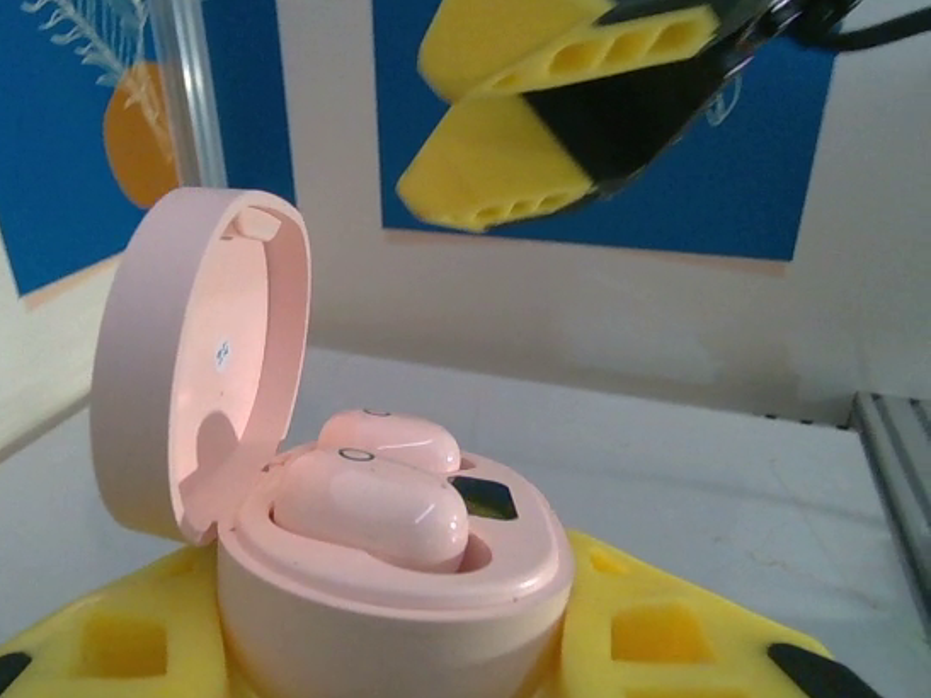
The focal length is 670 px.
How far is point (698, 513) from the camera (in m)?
0.498
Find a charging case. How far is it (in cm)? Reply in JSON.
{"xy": [361, 646], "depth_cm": 5.8}
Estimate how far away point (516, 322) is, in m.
0.754
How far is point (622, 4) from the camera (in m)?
0.129
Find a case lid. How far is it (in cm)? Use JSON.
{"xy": [179, 269], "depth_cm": 6.1}
